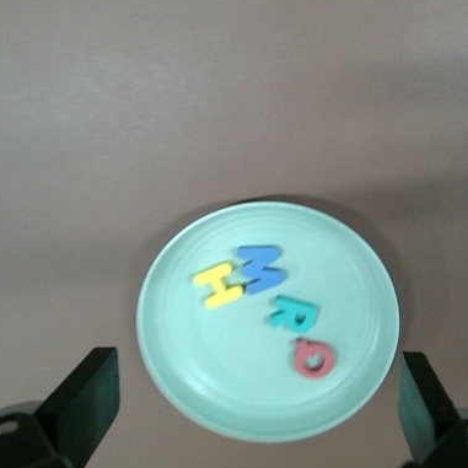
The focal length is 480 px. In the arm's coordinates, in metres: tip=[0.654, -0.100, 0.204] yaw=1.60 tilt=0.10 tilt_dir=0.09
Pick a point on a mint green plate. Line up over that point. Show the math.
Mint green plate: at (219, 361)
Going straight down, the gripper lands at: (274, 227)
Error right in the picture ≈ -0.049 m
Error up in the picture ≈ -0.116 m
Picture right, in the arm's axes = (cos(yaw), sin(yaw)) = (cos(1.60), sin(1.60)) = (-0.029, 1.000)
Picture up, in the arm's axes = (-sin(yaw), cos(yaw)) = (-1.000, -0.029)
Move = error right × picture right + error up × picture up = -0.049 × (-0.029, 1.000) + (-0.116) × (-1.000, -0.029) = (0.117, -0.046) m
New position = tip + move = (0.654, -0.100) + (0.117, -0.046) = (0.771, -0.146) m
Distance to move = √(0.117² + (-0.046)²) = 0.126 m
Lined up to begin with (within 0.02 m)? 0.126 ≥ 0.02, so no
